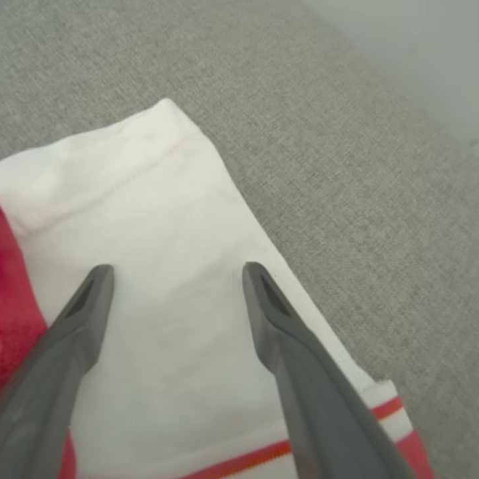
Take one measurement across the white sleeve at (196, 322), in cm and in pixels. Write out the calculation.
True size ≈ 12.0 cm
Opposite edges: (124, 119), (244, 455)
Apparent size = √((244 − 124)² + (455 − 119)²) = 357 px
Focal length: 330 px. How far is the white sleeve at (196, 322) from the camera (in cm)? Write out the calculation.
Depth = focal length × true size / apparent size = 330 × 12.0 / 357 = 11.1 cm
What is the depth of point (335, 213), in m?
0.120
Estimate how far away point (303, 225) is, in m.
0.116
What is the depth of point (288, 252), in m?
0.112
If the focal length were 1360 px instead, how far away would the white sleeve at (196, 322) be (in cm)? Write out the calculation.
Depth = focal length × true size / apparent size = 1360 × 12.0 / 357 = 45.7 cm
